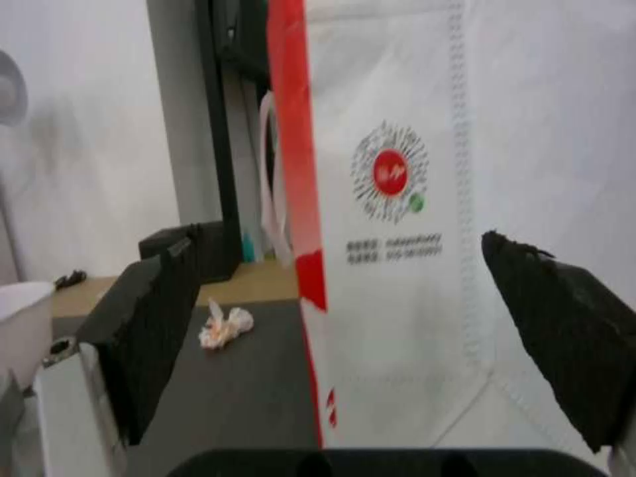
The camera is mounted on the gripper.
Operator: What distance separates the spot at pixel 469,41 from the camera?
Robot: 18.7 centimeters.
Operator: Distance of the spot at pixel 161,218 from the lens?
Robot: 90.6 centimeters.
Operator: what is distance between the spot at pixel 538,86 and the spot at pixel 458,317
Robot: 11.2 centimeters.
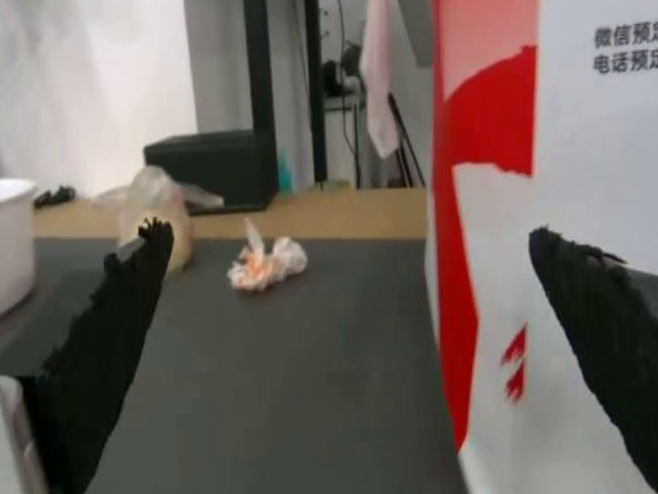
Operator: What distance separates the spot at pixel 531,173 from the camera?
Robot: 14.9 centimeters.
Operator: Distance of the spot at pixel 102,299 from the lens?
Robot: 8.6 centimeters.
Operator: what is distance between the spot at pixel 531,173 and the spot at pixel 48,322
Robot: 14.5 centimeters.
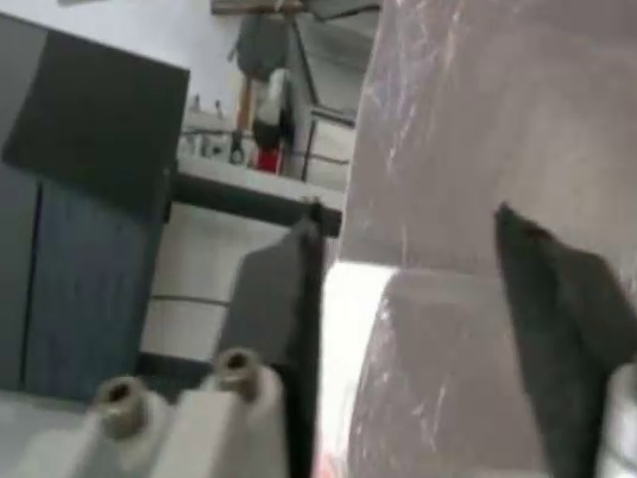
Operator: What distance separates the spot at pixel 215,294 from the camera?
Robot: 119.4 centimeters.
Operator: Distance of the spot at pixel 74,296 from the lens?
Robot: 82.0 centimeters.
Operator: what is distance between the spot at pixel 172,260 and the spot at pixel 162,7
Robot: 162.2 centimeters.
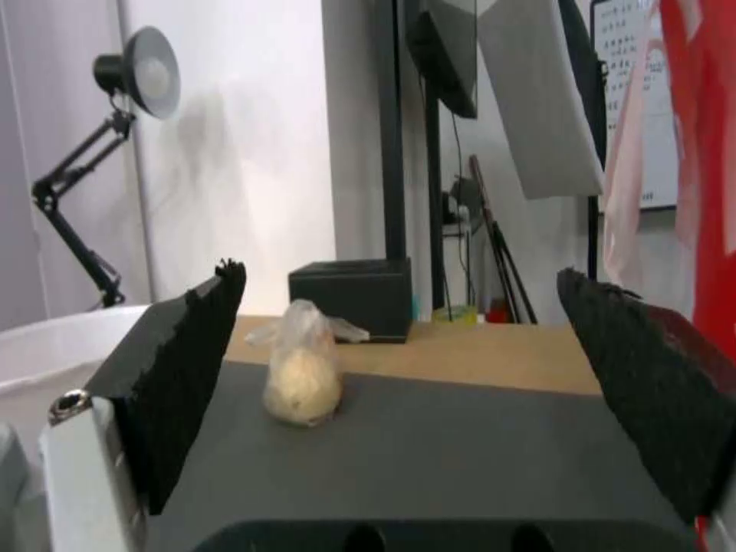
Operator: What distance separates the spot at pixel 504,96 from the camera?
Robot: 173.4 centimeters.
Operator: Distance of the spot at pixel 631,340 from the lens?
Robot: 9.0 centimeters.
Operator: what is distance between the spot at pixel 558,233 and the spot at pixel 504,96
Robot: 139.5 centimeters.
